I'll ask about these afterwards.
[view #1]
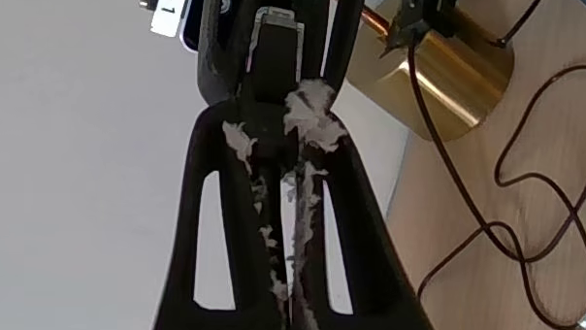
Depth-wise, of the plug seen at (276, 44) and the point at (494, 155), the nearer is the plug seen at (276, 44).
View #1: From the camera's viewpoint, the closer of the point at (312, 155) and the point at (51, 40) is the point at (312, 155).
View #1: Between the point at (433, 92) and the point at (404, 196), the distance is 114 millimeters.
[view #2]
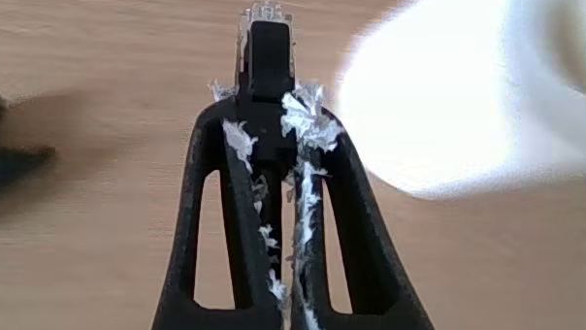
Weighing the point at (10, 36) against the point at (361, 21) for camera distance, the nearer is the point at (10, 36).
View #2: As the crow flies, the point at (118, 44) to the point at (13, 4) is 46 millimeters.
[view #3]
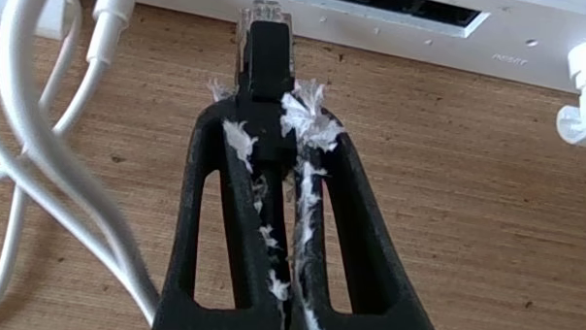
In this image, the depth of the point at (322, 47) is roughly 175 millimeters.
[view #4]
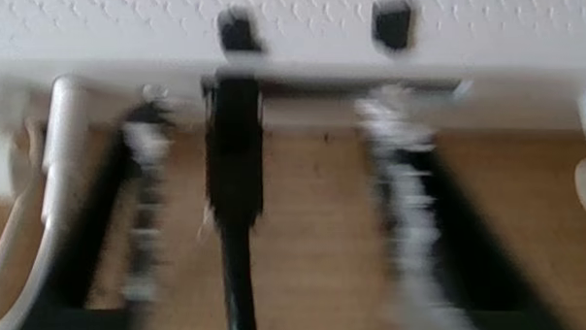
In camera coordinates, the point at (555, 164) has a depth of 163 millimeters.
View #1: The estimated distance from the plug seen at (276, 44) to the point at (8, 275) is 372 millimeters.
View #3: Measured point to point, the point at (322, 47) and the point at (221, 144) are 74 millimeters apart.
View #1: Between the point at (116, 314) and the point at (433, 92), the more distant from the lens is the point at (433, 92).
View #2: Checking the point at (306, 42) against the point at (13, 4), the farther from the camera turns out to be the point at (306, 42).
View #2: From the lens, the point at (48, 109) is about 242 millimeters away.
